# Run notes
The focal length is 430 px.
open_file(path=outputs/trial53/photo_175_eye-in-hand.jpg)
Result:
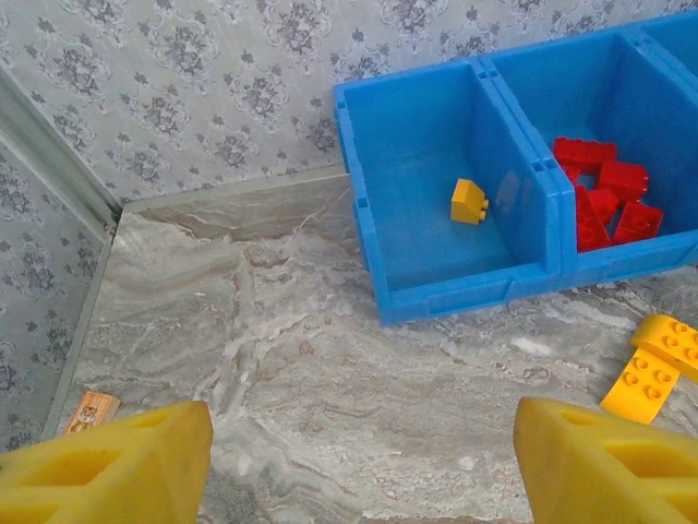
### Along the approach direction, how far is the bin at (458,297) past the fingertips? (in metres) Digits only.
0.242

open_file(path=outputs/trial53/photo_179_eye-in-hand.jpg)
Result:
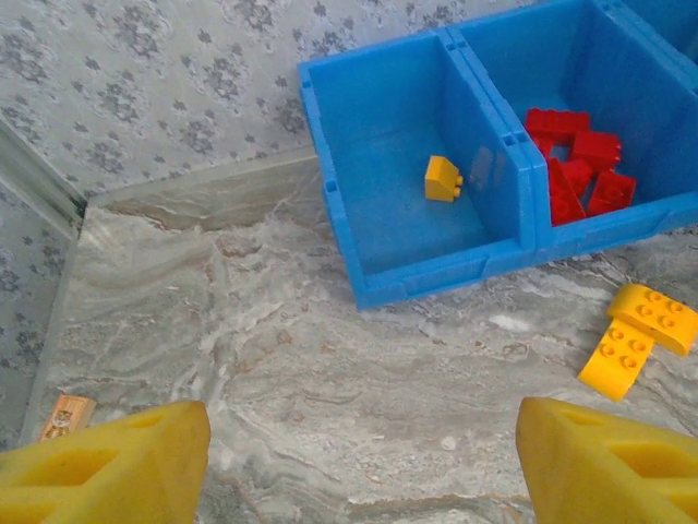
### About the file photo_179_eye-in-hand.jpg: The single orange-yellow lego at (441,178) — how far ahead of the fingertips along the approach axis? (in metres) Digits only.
0.352

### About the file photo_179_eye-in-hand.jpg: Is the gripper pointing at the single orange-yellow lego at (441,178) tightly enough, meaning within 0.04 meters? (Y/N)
N

